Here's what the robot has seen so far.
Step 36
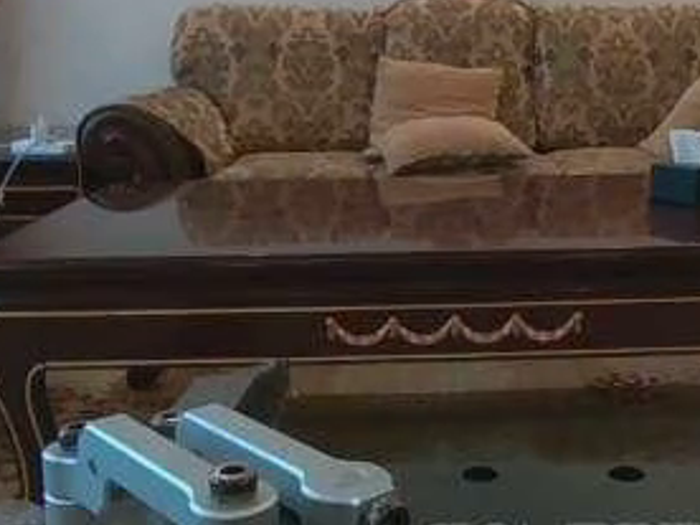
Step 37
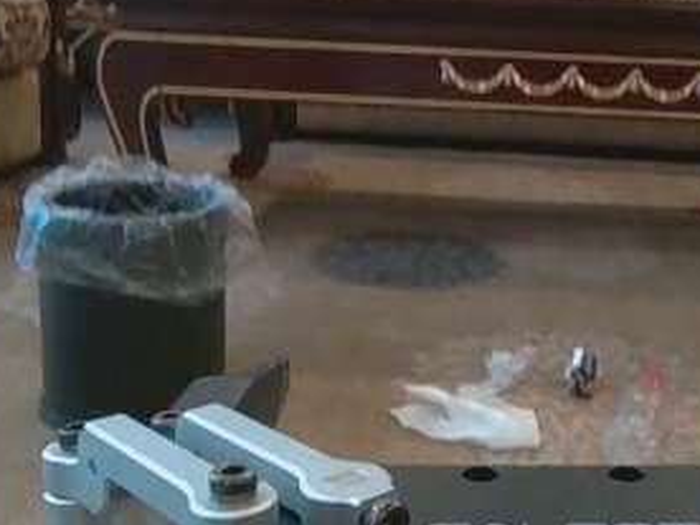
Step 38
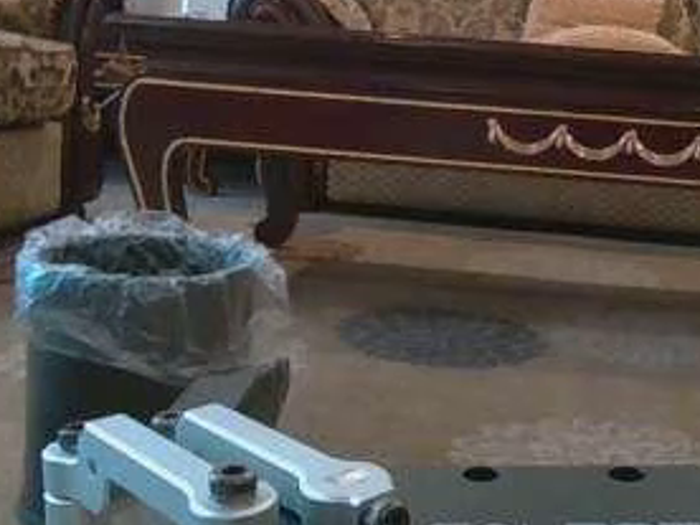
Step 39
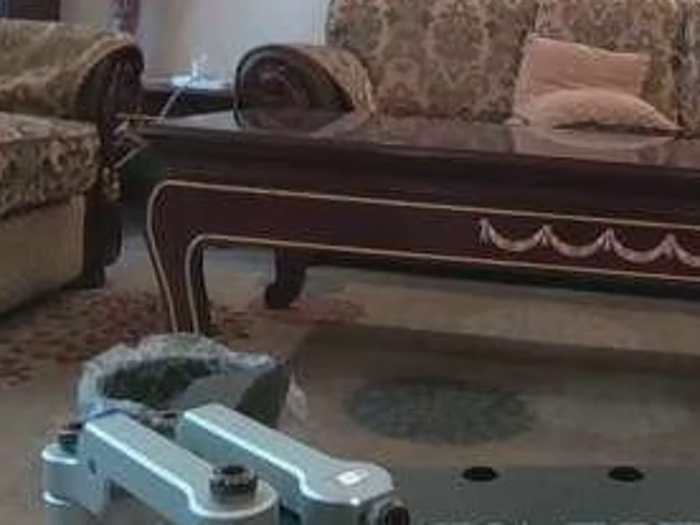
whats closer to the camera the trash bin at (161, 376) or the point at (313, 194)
trash bin at (161, 376)
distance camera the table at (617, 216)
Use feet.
5.6
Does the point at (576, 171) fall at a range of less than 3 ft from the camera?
no
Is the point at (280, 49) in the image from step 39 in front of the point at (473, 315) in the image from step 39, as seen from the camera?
no
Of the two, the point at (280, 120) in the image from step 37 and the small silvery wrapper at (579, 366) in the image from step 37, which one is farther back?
point at (280, 120) in the image from step 37
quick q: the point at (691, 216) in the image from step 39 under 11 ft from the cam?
yes
